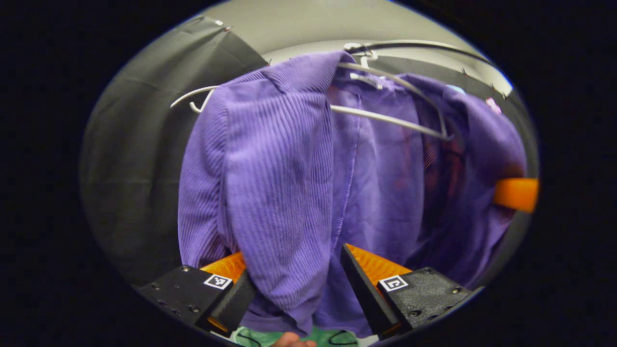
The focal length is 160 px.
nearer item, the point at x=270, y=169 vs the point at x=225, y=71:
the point at x=270, y=169
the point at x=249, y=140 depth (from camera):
8.9 cm
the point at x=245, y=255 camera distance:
8.2 cm
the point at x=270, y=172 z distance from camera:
8.8 cm
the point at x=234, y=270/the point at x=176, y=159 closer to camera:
the point at x=234, y=270
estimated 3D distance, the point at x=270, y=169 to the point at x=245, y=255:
6.6 cm
